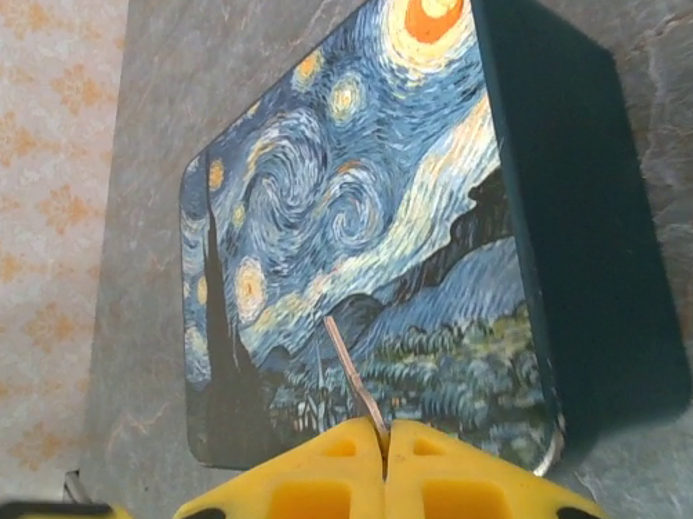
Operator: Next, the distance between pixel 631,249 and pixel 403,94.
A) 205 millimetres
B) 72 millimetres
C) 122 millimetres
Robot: B)
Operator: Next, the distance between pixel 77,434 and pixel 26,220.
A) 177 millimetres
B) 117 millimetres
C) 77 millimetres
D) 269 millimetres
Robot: D)
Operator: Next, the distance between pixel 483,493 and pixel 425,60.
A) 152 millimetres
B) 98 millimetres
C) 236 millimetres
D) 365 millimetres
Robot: B)
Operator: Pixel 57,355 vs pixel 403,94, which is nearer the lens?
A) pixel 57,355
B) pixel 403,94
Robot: B)
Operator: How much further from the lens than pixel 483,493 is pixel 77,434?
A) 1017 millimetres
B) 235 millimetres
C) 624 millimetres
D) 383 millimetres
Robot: C)
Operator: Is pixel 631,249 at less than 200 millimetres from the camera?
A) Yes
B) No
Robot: A)
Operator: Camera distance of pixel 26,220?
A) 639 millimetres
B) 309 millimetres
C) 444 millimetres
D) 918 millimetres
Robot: A)
